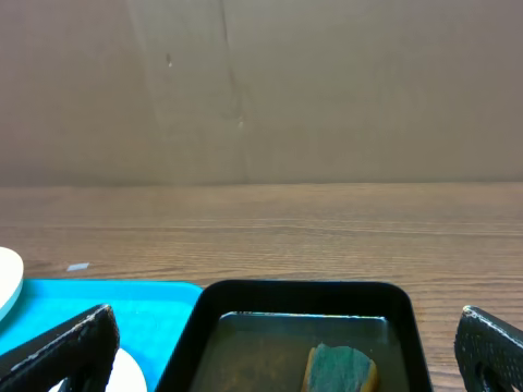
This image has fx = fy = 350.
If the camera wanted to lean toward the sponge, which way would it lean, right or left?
right
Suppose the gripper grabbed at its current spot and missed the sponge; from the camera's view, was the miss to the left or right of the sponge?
left
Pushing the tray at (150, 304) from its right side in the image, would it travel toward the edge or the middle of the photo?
the edge
